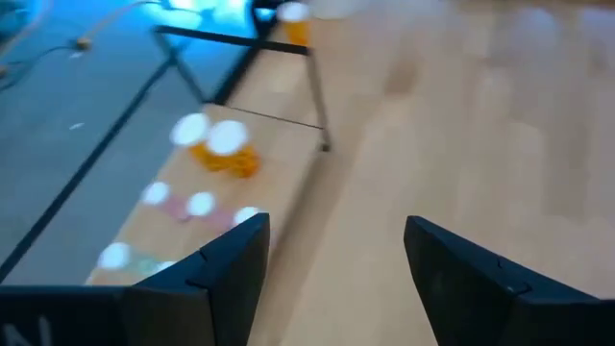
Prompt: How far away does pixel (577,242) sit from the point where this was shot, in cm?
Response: It's 35.0 cm away.

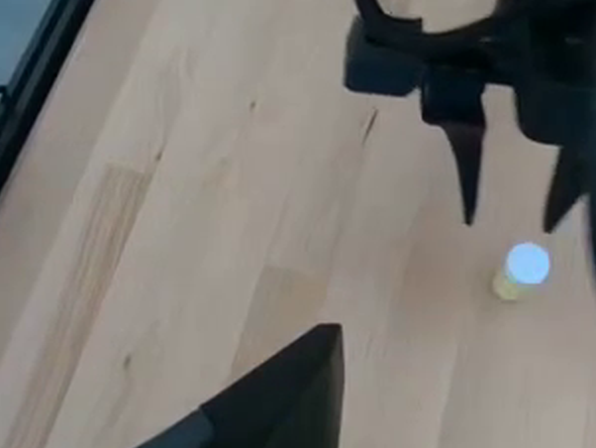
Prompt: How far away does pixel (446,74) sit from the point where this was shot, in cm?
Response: It's 27.2 cm away.

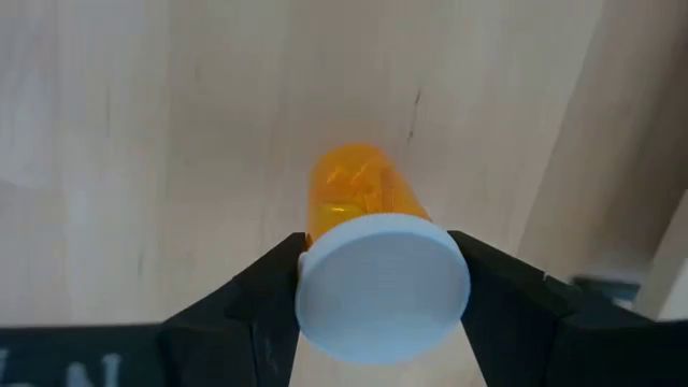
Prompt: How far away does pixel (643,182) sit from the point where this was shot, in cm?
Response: It's 17.8 cm away.

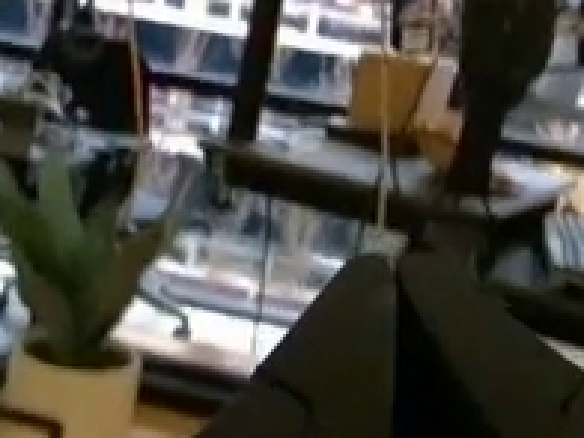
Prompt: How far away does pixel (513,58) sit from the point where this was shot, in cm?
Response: It's 72.9 cm away.

